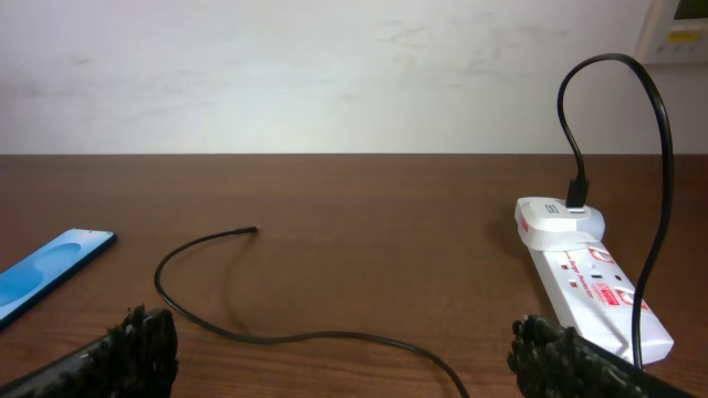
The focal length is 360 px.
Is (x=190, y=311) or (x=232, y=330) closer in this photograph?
(x=232, y=330)

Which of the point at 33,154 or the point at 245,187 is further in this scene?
the point at 33,154

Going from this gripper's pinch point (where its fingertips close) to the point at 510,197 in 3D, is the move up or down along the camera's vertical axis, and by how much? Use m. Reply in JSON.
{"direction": "up", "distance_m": 0.035}

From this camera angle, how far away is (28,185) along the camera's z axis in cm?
58.9

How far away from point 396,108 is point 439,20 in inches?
5.61

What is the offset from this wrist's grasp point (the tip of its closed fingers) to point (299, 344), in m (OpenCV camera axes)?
(-0.042, 0.086, 0.200)

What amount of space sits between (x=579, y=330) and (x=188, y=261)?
1.232ft

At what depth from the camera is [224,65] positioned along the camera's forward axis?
0.58m

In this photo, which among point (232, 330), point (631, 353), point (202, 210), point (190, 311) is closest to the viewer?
point (631, 353)

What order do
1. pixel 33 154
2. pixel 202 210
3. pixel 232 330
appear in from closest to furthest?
pixel 232 330 → pixel 202 210 → pixel 33 154

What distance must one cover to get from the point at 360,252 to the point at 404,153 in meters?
0.28

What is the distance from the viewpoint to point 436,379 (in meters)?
0.26

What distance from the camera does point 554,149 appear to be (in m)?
0.59

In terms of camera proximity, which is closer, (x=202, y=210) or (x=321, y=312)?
(x=321, y=312)

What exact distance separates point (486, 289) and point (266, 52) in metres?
0.47

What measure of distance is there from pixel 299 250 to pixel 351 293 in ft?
0.30

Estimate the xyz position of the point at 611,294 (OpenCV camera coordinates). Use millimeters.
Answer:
(212, 79, 289)

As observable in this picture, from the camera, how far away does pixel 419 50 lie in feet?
1.77

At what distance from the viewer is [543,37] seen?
1.689 ft

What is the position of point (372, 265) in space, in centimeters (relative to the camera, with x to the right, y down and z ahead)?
(2.2, 7.1, 37.5)

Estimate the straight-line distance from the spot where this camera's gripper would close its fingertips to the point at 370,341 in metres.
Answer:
0.22

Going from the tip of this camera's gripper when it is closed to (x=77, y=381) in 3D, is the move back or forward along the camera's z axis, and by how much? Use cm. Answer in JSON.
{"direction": "back", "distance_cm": 3.2}

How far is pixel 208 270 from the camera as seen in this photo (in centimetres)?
38.2

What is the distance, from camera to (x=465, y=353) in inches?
11.00

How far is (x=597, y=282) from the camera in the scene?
303mm

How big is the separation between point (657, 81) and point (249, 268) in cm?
63.1

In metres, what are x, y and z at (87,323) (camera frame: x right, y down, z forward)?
(-0.241, 0.115, 0.326)
